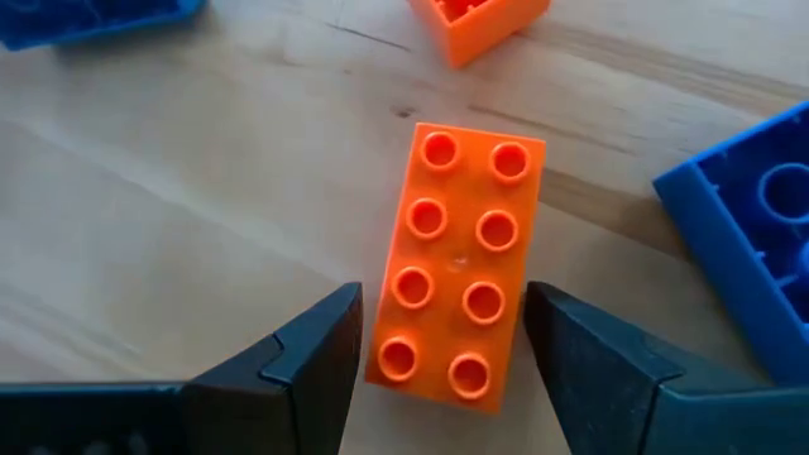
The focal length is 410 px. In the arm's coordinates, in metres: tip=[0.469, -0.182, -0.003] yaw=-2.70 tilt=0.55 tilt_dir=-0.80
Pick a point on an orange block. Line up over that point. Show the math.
Orange block: pixel (458, 267)
Going straight down, the gripper lands at: (451, 298)
Gap right in the image ~ 0.003 m
Gap up in the image ~ 0.007 m
Image right, in the arm's axes = (cos(yaw), sin(yaw)) = (cos(-2.70), sin(-2.70)) = (-0.904, -0.427)
Image up, in the arm's axes = (-sin(yaw), cos(yaw)) = (0.427, -0.904)
Move = gap right * image right + gap up * image up = 0.003 * (-0.904, -0.427) + 0.007 * (0.427, -0.904) = (0.000, -0.008) m
New position = tip + move = (0.469, -0.182) + (0.000, -0.008) = (0.469, -0.190) m
Distance to move = sqrt(0.000**2 + (-0.008)**2) = 0.008 m
Lined up before moving (within 0.02 m)? 0.008 < 0.02, so yes
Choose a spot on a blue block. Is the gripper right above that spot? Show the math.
Blue block: pixel (746, 254)
Going straight down, the gripper lands at: (451, 298)
Gap right in the image ~ 0.061 m
Gap up in the image ~ 0.010 m
Image right, in the arm's axes = (cos(yaw), sin(yaw)) = (cos(-2.70), sin(-2.70)) = (-0.904, -0.427)
Image up, in the arm's axes = (-sin(yaw), cos(yaw)) = (0.427, -0.904)
Move = gap right * image right + gap up * image up = 0.061 * (-0.904, -0.427) + 0.010 * (0.427, -0.904) = (-0.051, -0.035) m
New position = tip + move = (0.469, -0.182) + (-0.051, -0.035) = (0.418, -0.217) m
Distance to move = sqrt((-0.051)**2 + (-0.035)**2) = 0.062 m
Lined up (within 0.02 m)? 0.062 >= 0.02, so no
